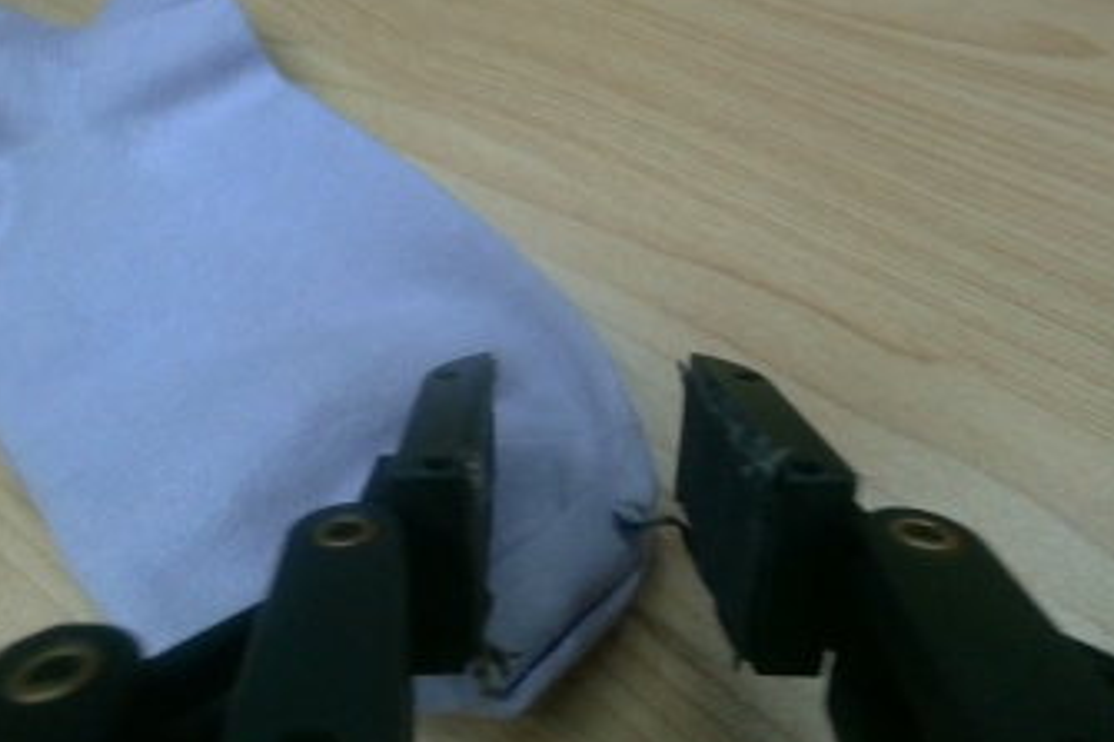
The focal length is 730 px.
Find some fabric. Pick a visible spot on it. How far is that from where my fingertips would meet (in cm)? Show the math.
Where the fingertips would meet: pixel (574, 427), depth: about 11.2 cm
Fabric: pixel (174, 277), depth: about 12.3 cm
Forward = object depth - fingertip depth = 12.3 - 11.2 = 1.1 cm
Right of the fingertips: about -6.7 cm
Down from the fingertips: about -2.5 cm
Straight-line distance = sqrt(forward^2 + right^2 + down^2) = sqrt(1.1^2 + (-6.7)^2 + (-2.5)^2) = 7.2 cm
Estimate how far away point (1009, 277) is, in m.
0.136
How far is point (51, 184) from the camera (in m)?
0.137
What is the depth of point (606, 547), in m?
0.094
